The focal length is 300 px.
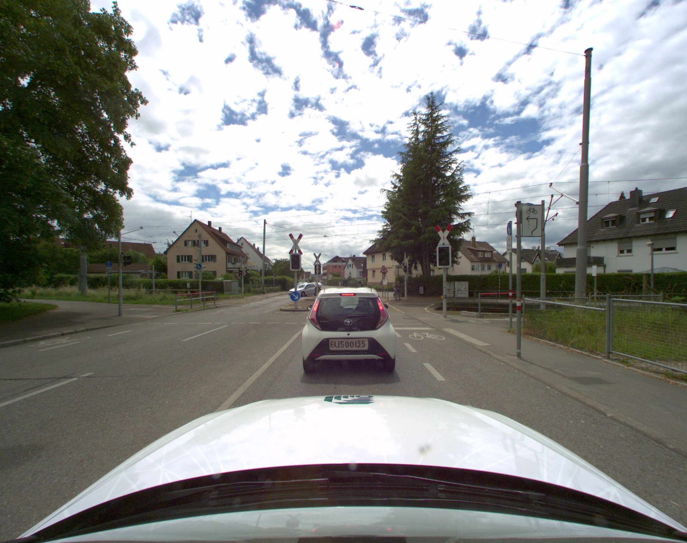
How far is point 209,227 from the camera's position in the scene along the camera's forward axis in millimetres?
59658

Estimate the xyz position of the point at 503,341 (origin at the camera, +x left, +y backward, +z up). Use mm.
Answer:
(-4004, -7416, -1737)

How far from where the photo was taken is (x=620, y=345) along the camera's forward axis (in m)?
5.92

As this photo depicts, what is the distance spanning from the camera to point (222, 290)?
34062 mm

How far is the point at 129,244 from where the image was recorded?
76.2 meters

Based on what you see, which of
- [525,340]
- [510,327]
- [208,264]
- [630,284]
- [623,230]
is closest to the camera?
[525,340]

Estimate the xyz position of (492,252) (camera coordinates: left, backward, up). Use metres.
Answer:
(-29.88, -60.36, 3.81)

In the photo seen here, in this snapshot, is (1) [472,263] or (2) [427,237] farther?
(1) [472,263]

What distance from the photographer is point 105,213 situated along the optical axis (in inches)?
576

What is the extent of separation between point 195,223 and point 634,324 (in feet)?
192

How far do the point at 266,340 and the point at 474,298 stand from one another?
2095 cm

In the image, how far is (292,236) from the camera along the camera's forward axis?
17492 millimetres

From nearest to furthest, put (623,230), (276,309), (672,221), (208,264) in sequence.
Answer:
(276,309) < (672,221) < (623,230) < (208,264)

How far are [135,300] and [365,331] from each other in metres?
23.1

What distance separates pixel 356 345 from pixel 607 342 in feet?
15.7

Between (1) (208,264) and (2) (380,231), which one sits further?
(1) (208,264)

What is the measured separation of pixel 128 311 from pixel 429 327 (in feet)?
53.0

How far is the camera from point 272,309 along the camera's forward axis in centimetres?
1790

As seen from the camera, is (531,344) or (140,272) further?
(140,272)

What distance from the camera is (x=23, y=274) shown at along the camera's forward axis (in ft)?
45.9

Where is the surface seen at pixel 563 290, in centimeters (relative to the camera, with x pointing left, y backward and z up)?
(-1497, -2037, -133)

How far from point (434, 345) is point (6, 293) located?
18.1 meters

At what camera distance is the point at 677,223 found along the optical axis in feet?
90.9
